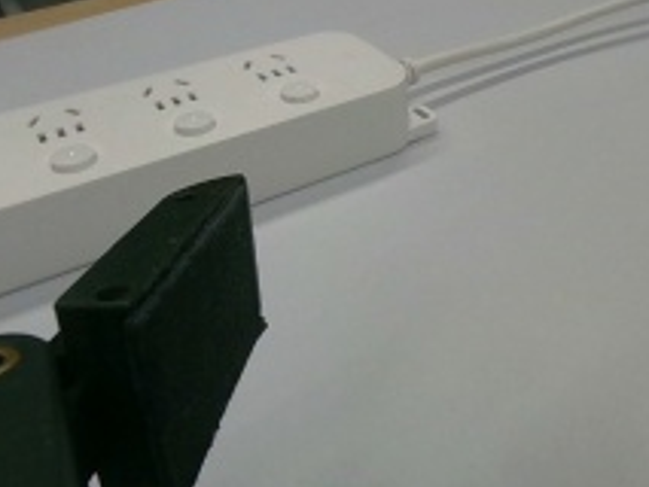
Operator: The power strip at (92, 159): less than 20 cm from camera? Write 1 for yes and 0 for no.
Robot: 0
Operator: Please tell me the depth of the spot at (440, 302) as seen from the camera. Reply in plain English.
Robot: The spot at (440, 302) lies at roughly 21.1 cm from the camera.
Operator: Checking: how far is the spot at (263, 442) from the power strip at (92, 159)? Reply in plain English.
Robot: From the spot at (263, 442) to the power strip at (92, 159) it is 11.8 cm.
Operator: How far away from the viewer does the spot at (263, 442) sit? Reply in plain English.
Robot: The distance from the camera to the spot at (263, 442) is 17.9 cm.
